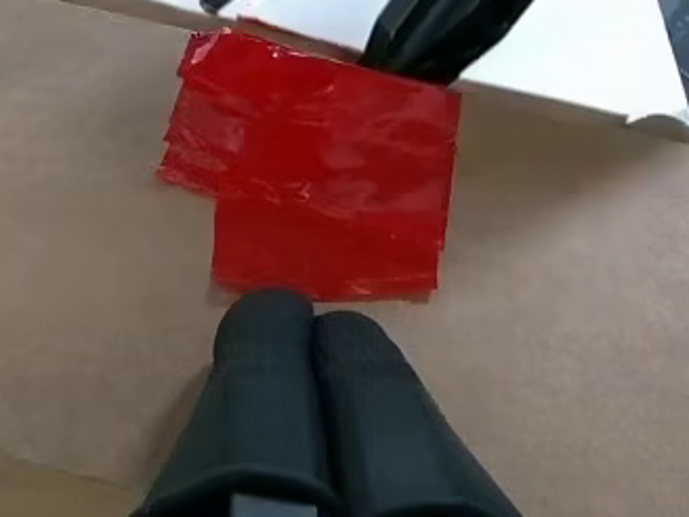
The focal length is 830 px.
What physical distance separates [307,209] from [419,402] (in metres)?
0.054

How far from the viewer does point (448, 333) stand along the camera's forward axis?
12.0cm

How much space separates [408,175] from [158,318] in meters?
0.050

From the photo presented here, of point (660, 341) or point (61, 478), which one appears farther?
point (660, 341)

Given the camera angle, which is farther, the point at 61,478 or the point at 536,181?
the point at 536,181

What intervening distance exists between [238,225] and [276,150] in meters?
0.017

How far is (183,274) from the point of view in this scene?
0.116 meters

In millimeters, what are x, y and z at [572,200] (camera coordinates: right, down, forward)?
(38, -10, 145)

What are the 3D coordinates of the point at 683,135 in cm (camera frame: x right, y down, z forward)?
(6.9, -2.5, 17.8)

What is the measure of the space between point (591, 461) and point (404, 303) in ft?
0.108

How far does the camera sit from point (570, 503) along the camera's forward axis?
10.4 centimetres

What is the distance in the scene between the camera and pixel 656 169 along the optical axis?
0.509 feet

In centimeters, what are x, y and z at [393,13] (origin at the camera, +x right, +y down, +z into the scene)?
(0.9, -4.8, 16.7)

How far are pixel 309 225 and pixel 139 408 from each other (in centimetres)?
4.2

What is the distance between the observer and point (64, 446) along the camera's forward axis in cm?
9.2

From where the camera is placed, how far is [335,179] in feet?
0.439

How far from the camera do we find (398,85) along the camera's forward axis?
148 millimetres

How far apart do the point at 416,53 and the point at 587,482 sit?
92 millimetres

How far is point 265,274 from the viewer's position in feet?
0.394

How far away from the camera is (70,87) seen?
139 millimetres
